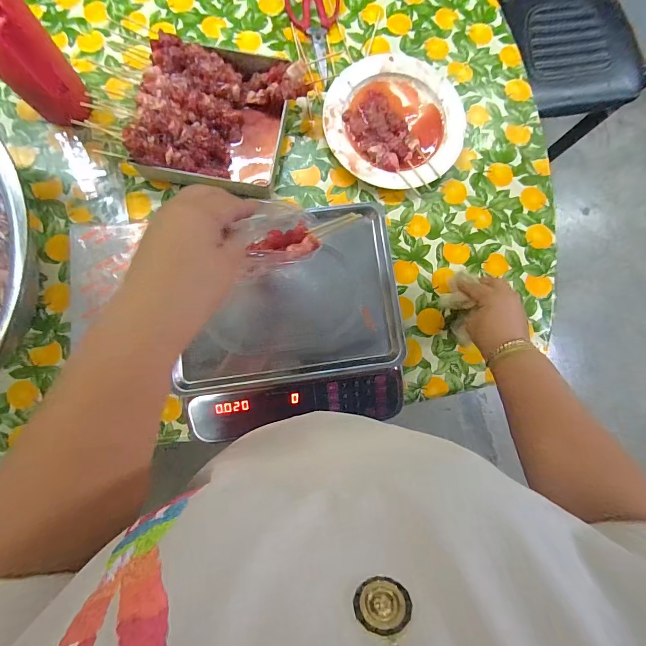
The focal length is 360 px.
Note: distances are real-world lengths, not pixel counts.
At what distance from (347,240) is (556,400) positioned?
1.095ft

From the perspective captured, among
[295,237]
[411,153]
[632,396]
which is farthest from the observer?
[632,396]

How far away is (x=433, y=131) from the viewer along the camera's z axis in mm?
649

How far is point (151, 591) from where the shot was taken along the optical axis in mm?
167

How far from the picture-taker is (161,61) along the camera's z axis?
1.897ft

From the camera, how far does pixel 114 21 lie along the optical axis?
65.7 cm

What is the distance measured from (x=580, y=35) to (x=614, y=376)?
1.139 meters

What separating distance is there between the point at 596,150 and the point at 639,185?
22.7 cm

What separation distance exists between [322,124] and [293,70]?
9.1cm

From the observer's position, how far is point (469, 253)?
0.637 meters

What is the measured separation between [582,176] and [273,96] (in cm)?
141.7

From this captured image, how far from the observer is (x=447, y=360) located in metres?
0.617

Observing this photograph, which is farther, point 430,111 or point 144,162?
point 430,111

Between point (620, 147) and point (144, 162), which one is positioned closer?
point (144, 162)

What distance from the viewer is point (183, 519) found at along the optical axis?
7.77 inches

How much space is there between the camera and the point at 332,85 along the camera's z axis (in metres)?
0.640

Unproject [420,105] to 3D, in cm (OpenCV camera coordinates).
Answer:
(17.8, -39.3, 65.6)

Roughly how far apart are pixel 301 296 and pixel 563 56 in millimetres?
1164

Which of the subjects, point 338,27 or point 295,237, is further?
point 338,27

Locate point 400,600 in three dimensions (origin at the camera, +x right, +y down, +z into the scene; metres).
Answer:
(0.035, 0.124, 0.161)

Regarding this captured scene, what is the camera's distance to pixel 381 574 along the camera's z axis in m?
0.173

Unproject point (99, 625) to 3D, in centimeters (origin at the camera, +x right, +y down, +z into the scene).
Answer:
(-9.9, 13.5, 16.1)

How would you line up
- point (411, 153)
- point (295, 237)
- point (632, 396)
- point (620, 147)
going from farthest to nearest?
point (620, 147), point (632, 396), point (411, 153), point (295, 237)
